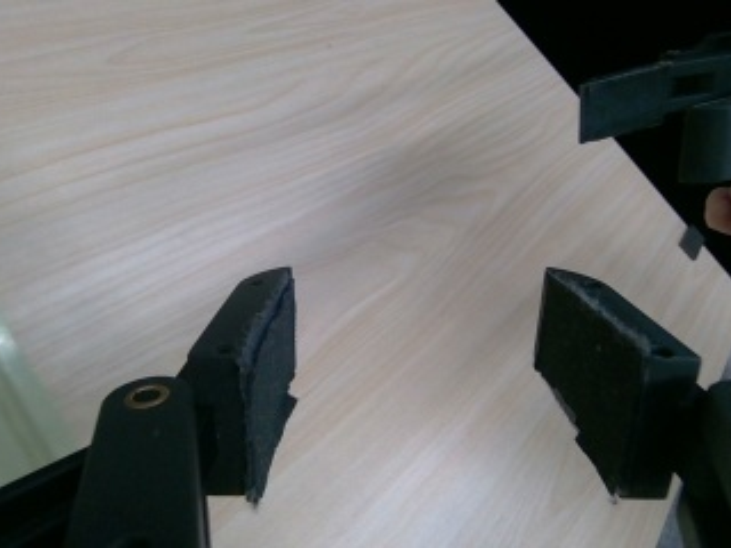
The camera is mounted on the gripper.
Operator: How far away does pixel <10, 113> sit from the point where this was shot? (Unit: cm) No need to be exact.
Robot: That's 24 centimeters.
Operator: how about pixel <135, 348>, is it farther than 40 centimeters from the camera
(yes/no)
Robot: No
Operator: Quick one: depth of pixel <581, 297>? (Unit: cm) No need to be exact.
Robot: That's 8 centimeters.
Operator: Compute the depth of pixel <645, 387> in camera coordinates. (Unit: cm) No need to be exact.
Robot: About 7 centimeters.
